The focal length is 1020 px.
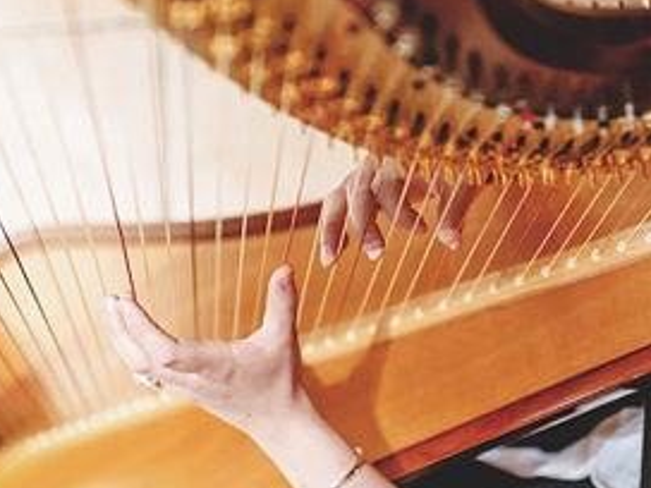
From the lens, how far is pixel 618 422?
4.37 ft

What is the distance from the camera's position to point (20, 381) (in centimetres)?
123

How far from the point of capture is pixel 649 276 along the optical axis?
1.17 metres

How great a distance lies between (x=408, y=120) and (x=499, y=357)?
1.66ft

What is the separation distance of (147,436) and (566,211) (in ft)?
1.87

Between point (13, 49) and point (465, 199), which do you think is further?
point (13, 49)

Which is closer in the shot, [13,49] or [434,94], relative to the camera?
[434,94]

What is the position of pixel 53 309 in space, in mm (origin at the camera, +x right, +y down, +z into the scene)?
(-342, 83, 1312)

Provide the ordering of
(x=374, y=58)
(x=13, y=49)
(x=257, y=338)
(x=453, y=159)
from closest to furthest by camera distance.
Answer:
(x=374, y=58) → (x=453, y=159) → (x=257, y=338) → (x=13, y=49)

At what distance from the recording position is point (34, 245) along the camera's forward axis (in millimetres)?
1301

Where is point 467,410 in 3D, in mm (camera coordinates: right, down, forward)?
(165, 193, 1180)

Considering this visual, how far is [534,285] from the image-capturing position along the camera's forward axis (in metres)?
1.23

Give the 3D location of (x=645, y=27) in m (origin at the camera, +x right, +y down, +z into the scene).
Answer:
(0.22, -0.15, 0.70)

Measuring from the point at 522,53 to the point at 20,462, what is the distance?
0.87m

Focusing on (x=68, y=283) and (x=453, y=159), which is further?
(x=68, y=283)

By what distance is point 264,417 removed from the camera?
3.53ft

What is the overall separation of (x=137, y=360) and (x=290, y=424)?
7.0 inches

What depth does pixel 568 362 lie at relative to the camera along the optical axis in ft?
3.84

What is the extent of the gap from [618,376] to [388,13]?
67 cm

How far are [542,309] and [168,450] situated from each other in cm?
48

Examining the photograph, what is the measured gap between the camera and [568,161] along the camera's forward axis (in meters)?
0.86

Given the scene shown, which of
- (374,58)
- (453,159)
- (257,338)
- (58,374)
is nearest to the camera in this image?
(374,58)

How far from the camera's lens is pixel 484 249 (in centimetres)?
124
